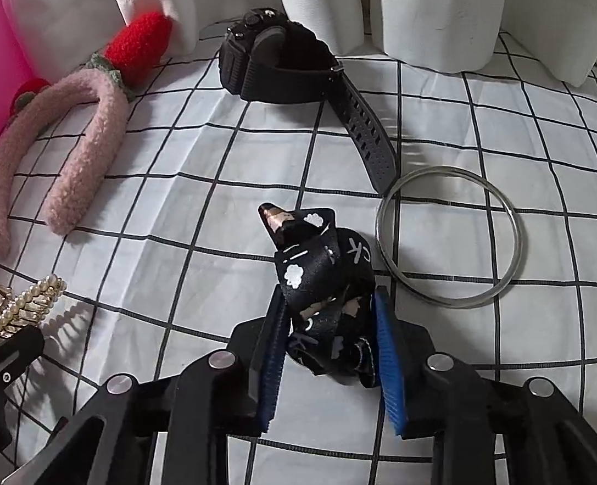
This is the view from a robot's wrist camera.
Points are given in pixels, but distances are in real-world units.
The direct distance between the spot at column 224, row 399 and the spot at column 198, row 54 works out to 26.3 cm.
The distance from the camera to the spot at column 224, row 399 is 7.2 cm.
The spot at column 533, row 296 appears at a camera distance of 12.4 cm.
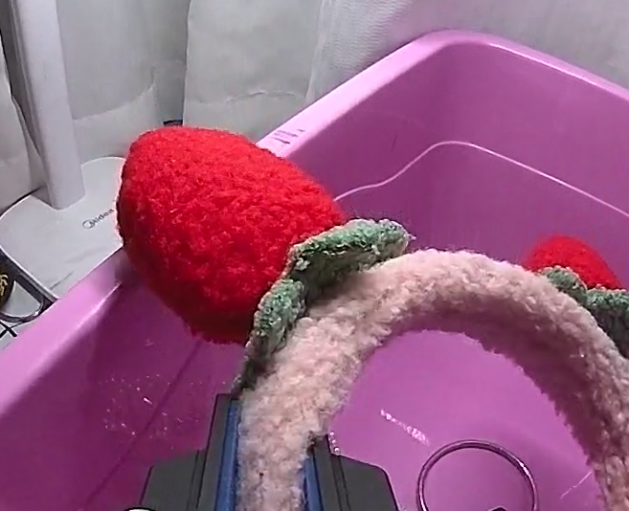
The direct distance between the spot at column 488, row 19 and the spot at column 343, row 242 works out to 24.2 cm.
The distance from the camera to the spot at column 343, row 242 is 12.3 cm.
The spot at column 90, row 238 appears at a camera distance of 40.2 cm.
